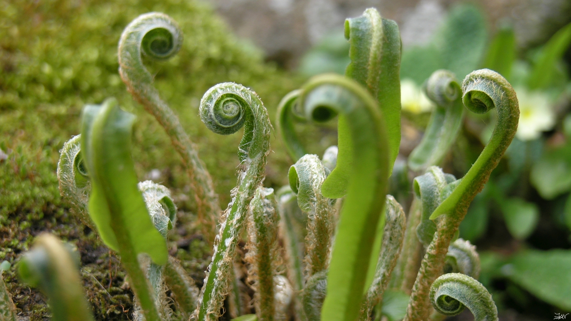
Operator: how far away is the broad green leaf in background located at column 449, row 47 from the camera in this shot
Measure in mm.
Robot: ~320 mm
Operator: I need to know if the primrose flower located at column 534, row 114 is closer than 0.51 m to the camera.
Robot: yes
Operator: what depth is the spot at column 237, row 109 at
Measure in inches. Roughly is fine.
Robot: ~6 in
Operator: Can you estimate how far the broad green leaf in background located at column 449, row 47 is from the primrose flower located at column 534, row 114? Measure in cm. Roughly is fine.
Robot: ~6 cm
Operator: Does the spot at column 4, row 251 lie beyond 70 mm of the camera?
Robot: yes
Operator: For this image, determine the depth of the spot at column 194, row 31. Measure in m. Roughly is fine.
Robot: ~0.33 m
